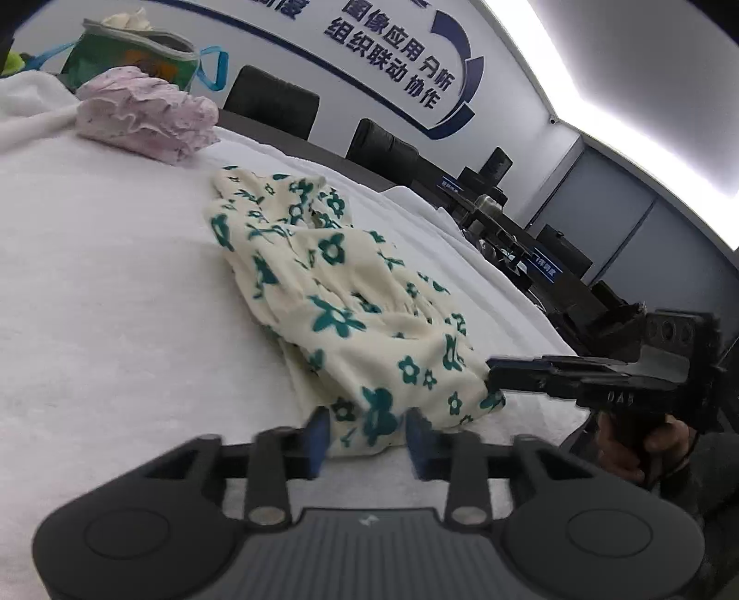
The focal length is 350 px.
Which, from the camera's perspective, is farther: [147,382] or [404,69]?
[404,69]

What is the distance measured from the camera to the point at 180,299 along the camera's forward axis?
17.4 centimetres

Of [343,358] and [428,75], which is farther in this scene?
[428,75]

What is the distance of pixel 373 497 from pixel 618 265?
4422 millimetres

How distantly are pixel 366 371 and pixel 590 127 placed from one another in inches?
186.75

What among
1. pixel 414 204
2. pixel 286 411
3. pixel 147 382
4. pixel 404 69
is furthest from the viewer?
pixel 404 69

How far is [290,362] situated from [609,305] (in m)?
1.074

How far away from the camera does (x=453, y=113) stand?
2.863 meters

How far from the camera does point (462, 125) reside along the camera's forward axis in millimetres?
3018

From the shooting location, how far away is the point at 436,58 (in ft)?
7.558

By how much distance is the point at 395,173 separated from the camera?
1.766 metres

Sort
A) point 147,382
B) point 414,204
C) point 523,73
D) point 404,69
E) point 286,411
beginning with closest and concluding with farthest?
point 147,382, point 286,411, point 414,204, point 404,69, point 523,73

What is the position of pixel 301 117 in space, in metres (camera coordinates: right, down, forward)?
(-0.339, -1.077, 1.433)

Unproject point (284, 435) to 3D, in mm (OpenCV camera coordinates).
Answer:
(-25, 29, 97)

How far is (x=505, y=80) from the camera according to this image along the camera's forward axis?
2.727m

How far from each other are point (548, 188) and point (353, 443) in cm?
471.5

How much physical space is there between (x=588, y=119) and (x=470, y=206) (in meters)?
3.870

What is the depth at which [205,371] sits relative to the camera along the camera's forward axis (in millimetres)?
151

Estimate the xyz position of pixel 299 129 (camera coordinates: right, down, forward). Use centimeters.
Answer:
(-34.8, -101.5, 145.9)

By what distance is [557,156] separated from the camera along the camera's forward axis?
137.19 inches

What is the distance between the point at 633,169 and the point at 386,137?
350.6 centimetres

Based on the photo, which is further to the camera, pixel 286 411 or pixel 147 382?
pixel 286 411

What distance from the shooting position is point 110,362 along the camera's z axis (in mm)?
119
